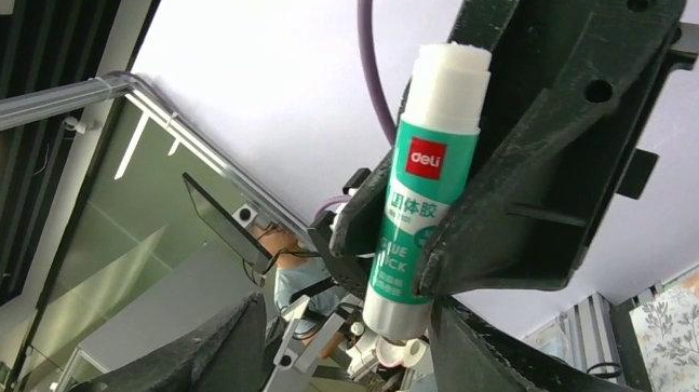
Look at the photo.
Input: Looking at the image, how far left or right of the fingertips is the glue stick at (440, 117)?
Output: 2.2 centimetres to the right
